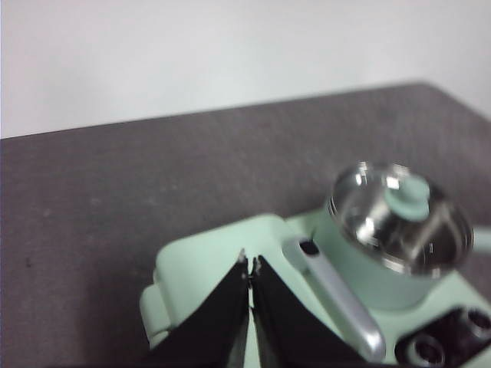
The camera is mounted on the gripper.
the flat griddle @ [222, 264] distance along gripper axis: 21.6 cm
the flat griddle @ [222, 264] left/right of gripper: Left
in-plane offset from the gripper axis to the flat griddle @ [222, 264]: 3.2 cm to the left, then 14.1 cm down
